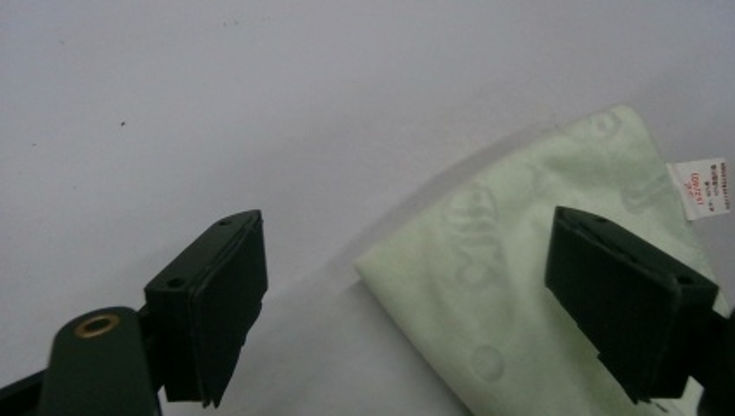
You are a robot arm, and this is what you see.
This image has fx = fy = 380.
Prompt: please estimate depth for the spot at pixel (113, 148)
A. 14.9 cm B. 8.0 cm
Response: A. 14.9 cm

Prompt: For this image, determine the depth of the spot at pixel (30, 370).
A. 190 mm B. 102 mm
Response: B. 102 mm

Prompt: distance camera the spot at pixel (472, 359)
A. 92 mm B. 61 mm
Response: A. 92 mm

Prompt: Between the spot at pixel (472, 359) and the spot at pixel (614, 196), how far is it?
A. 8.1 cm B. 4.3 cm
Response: A. 8.1 cm

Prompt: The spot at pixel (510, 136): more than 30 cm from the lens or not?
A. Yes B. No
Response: B. No

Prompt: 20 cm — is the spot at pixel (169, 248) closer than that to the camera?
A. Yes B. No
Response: A. Yes

